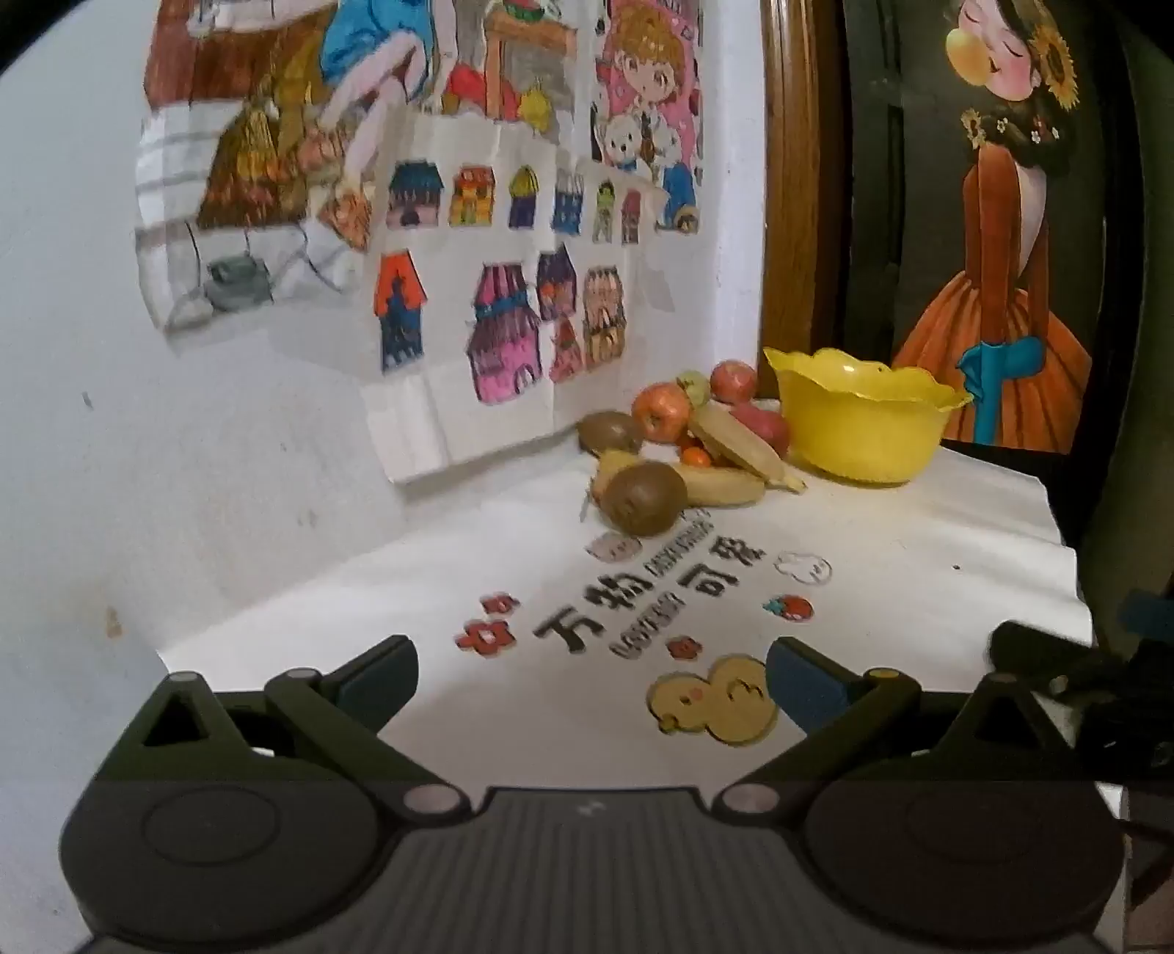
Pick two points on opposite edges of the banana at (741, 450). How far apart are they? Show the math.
Actual size ≈ 12.1 cm
Endpoints: (692, 412), (795, 492)
Size in pixels = √((795 - 692)² + (492 - 412)²) = 130 px
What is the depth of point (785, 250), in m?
0.675
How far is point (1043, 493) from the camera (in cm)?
49.1
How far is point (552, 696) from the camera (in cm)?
25.0
